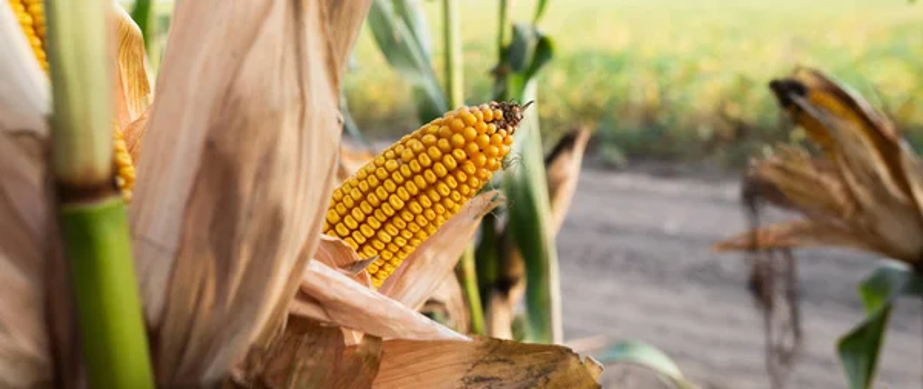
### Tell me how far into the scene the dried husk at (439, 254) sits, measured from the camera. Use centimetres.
67.8 centimetres

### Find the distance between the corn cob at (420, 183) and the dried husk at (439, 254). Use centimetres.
4.8 centimetres

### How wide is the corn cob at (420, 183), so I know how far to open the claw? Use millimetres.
46 millimetres

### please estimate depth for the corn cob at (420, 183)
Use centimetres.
64.8 centimetres

